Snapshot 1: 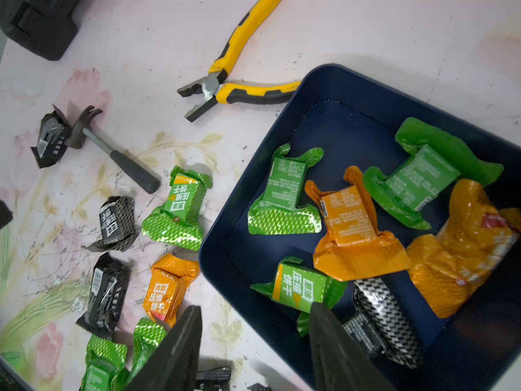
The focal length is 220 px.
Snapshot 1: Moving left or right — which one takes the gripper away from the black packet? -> right
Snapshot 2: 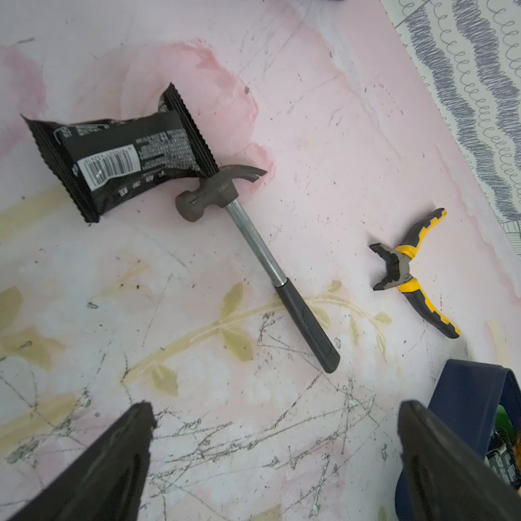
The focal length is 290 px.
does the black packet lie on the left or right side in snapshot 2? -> left
